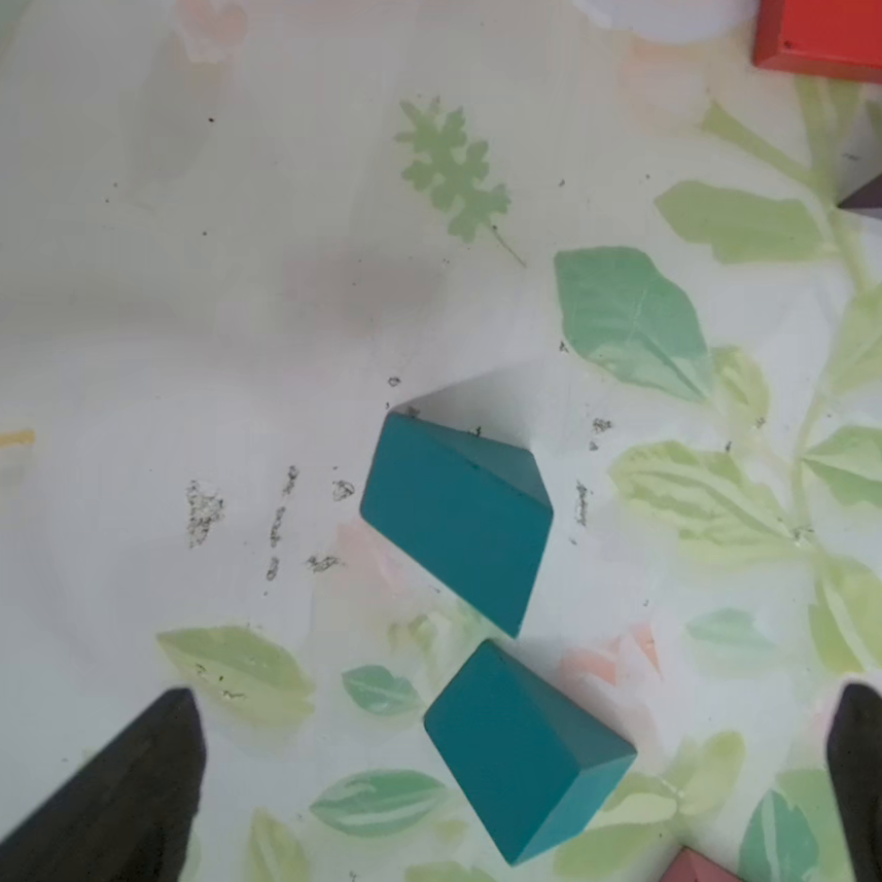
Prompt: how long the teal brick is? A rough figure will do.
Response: 51 millimetres

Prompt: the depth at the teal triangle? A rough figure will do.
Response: 165 millimetres

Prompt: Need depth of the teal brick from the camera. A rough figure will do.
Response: 181 millimetres

